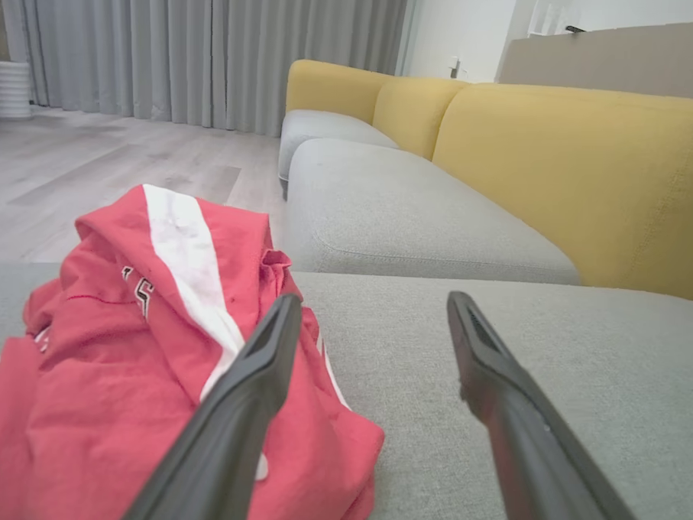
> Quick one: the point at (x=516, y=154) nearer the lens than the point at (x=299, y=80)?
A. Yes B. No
A.
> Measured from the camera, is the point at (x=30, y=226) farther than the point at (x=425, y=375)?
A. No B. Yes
B.
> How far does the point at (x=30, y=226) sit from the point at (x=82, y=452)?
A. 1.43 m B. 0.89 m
A.
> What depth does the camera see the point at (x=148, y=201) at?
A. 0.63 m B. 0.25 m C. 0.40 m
B.
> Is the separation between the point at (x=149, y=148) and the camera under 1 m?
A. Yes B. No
B.
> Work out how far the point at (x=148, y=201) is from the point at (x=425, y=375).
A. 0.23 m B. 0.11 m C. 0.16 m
A.
